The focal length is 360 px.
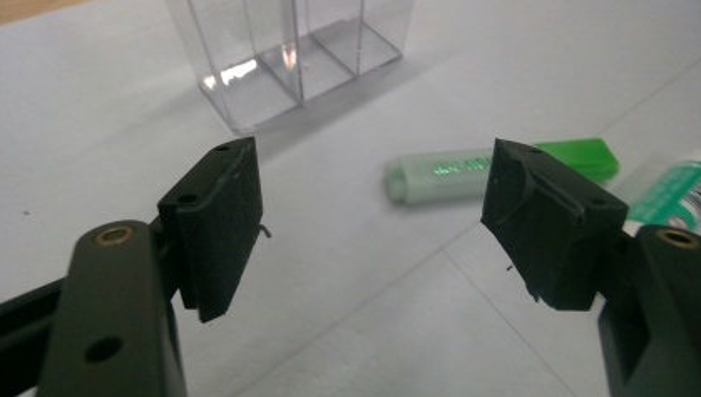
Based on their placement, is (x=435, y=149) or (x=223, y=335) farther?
(x=435, y=149)

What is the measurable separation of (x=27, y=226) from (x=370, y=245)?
0.161 metres

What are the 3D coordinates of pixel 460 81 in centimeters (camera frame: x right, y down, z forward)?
(7.1, -7.6, 23.4)

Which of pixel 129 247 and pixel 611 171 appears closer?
pixel 129 247

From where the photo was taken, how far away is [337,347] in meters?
0.146

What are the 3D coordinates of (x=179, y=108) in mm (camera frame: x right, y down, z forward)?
(-101, -53, 213)

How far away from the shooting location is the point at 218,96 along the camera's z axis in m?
0.199

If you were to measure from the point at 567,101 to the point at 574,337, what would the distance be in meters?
0.148

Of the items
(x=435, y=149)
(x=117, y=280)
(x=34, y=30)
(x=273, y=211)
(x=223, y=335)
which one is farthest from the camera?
(x=34, y=30)

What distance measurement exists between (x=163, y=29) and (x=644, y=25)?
1.173ft

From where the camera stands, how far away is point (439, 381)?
141 millimetres

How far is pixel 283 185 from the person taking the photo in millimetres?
187

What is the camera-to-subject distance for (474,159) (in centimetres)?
18.1

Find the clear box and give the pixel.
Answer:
(288,54)

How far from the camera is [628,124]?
21.8 centimetres

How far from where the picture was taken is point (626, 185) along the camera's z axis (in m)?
0.194

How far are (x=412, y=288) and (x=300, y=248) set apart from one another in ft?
0.177

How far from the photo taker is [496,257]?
17.0 cm
